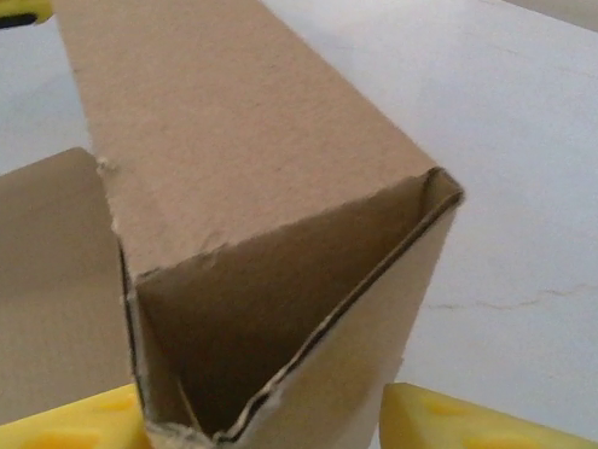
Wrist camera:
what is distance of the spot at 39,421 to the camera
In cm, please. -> 6.8 centimeters
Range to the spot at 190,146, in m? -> 0.082 meters
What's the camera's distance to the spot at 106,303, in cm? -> 28.6 centimeters
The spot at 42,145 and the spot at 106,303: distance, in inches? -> 7.5 inches
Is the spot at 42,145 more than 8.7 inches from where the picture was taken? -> yes
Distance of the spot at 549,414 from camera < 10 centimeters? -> no
